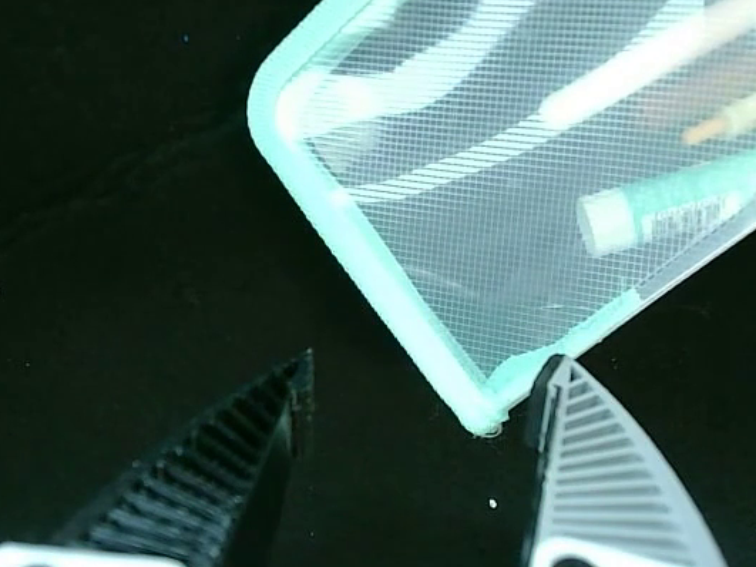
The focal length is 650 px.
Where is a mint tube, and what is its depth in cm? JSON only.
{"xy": [682, 201], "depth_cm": 19.7}
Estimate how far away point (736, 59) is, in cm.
18.6
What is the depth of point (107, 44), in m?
0.195
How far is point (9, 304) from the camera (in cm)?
22.5
